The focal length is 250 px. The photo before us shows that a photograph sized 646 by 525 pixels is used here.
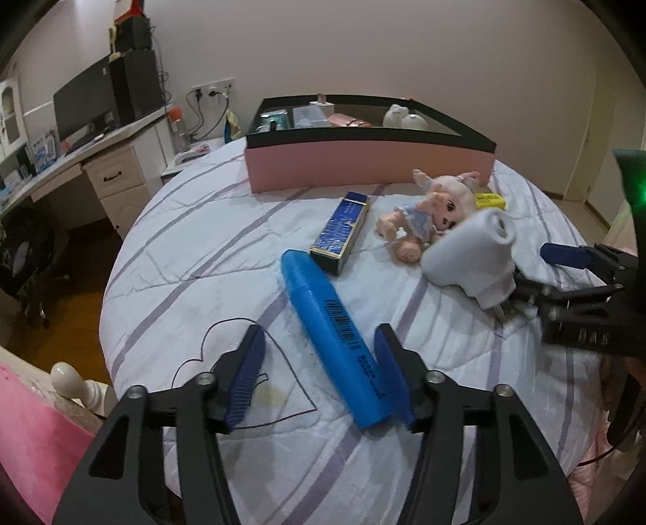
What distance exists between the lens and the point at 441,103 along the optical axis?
3.825 feet

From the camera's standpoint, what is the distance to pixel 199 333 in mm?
119

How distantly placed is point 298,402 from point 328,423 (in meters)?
0.016

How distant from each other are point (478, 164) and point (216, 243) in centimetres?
28.0

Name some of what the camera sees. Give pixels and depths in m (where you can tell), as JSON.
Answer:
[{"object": "monitor", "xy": [89, 104]}, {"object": "blue box", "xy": [340, 232], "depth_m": 0.158}, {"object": "blue highlighter", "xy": [335, 343], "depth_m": 0.103}]

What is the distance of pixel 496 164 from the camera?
11.67 inches

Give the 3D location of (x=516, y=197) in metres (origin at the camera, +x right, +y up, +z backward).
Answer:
(0.247, 0.085, -0.226)

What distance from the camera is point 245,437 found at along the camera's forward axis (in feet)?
0.274

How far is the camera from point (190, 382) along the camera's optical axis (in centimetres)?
7.0

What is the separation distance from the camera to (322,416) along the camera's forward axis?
9.1 centimetres

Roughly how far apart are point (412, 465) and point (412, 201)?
200mm

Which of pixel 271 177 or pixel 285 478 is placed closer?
pixel 285 478

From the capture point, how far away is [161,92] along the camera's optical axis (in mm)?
861

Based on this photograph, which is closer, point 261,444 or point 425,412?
point 425,412

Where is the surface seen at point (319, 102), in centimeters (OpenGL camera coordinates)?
(0.4, 23.7, -30.6)

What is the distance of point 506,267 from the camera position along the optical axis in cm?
10.6

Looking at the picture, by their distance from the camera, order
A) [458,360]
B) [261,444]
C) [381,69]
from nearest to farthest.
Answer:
[261,444] < [458,360] < [381,69]

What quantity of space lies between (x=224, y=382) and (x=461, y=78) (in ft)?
5.940
